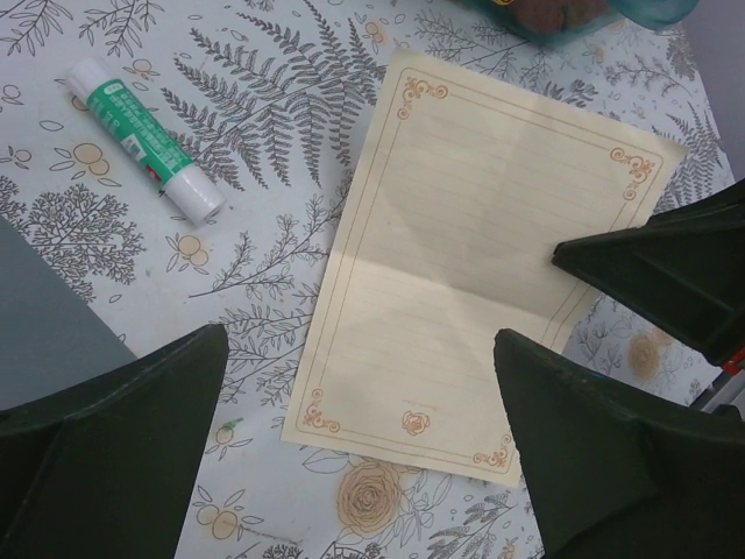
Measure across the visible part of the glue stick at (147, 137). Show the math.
Actual size: about 1.9 cm
Edge pixels: (129, 154), (160, 126)
Size in the image = sqrt((160 - 129)^2 + (154 - 126)^2) = 42 px
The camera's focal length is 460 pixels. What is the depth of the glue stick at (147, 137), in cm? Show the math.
Distance = focal length * actual size / size in the image = 460 * 1.9 / 42 = 20.8 cm
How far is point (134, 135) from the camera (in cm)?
20.0
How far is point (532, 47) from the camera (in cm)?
34.8
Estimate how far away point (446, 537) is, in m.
0.27
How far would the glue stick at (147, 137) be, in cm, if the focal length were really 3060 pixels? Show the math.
Distance = focal length * actual size / size in the image = 3060 * 1.9 / 42 = 138.4 cm
